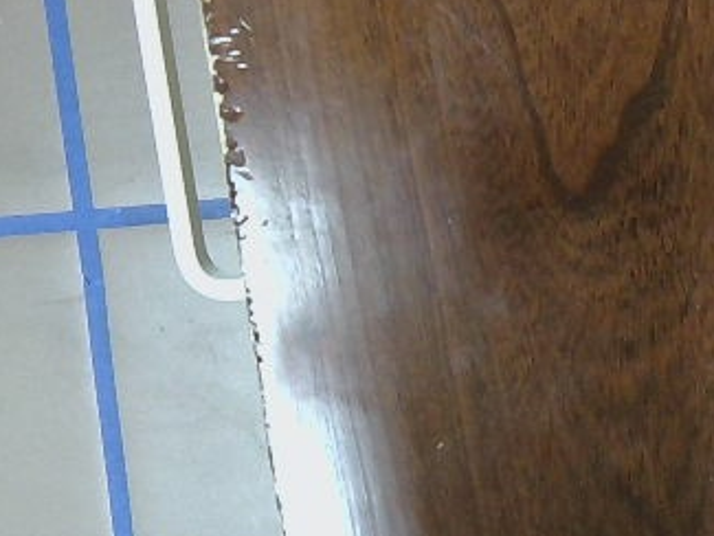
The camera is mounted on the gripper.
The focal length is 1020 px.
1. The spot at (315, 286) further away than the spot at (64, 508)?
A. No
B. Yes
A.
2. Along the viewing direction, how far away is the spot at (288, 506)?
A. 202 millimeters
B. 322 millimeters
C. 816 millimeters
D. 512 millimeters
B.
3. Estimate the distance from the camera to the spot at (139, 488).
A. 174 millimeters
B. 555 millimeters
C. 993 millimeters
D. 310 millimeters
B.
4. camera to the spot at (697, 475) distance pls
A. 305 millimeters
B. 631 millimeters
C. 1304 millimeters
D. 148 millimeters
A.
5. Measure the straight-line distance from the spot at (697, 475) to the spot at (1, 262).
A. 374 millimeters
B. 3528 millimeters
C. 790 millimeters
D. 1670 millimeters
A.
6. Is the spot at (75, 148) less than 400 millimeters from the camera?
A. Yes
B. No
B.
